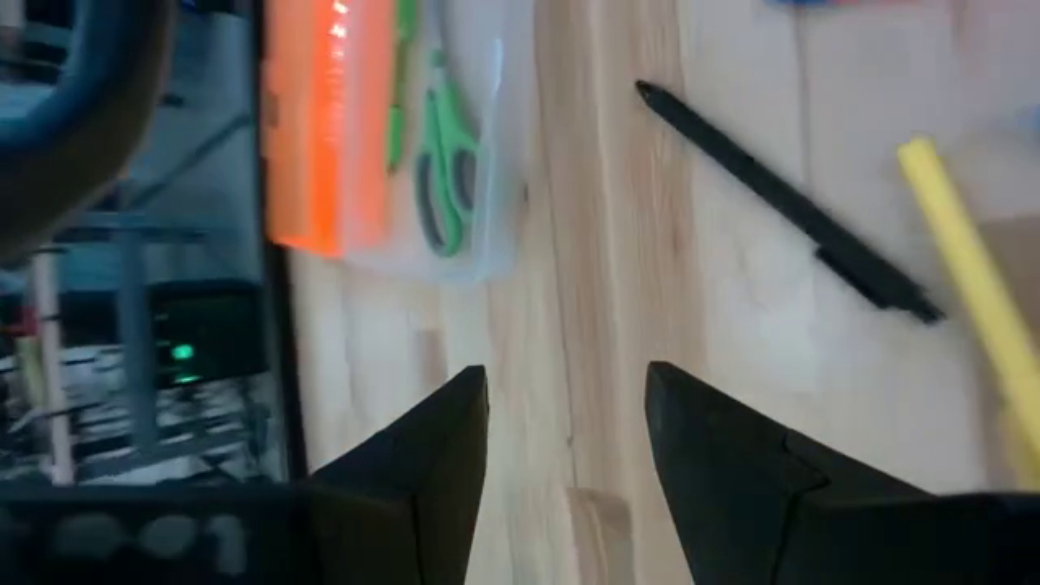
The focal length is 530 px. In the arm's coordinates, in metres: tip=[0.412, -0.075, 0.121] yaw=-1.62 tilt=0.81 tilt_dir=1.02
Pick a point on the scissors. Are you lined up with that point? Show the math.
Scissors: at (446, 164)
Going straight down, the gripper lands at: (772, 348)
Gap right in the picture ≈ -0.172 m
Gap up in the picture ≈ 0.098 m
Picture right, in the arm's axes = (cos(yaw), sin(yaw)) = (cos(-1.62), sin(-1.62)) = (-0.049, -0.999)
Picture up, in the arm's axes = (-sin(yaw), cos(yaw)) = (0.999, -0.049)
Move = gap right × picture right + gap up × picture up = -0.172 × (-0.049, -0.999) + 0.098 × (0.999, -0.049) = (0.106, 0.167) m
New position = tip + move = (0.412, -0.075) + (0.106, 0.167) = (0.518, 0.092) m
Length of the move = √(0.106² + 0.167²) = 0.198 m
Lined up (within 0.02 m)? 0.198 ≥ 0.02, so no
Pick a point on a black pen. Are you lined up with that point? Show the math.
Black pen: at (850, 259)
Going straight down, the gripper lands at: (772, 348)
Gap right in the picture ≈ 0.028 m
Gap up in the picture ≈ 0.032 m
Picture right, in the arm's axes = (cos(yaw), sin(yaw)) = (cos(-1.62), sin(-1.62)) = (-0.049, -0.999)
Picture up, in the arm's axes = (-sin(yaw), cos(yaw)) = (0.999, -0.049)
Move = gap right × picture right + gap up × picture up = 0.028 × (-0.049, -0.999) + 0.032 × (0.999, -0.049) = (0.031, -0.030) m
New position = tip + move = (0.412, -0.075) + (0.031, -0.030) = (0.443, -0.105) m
Length of the move = √(0.031² + (-0.030)²) = 0.043 m
Lined up (within 0.02 m)? 0.043 ≥ 0.02, so no
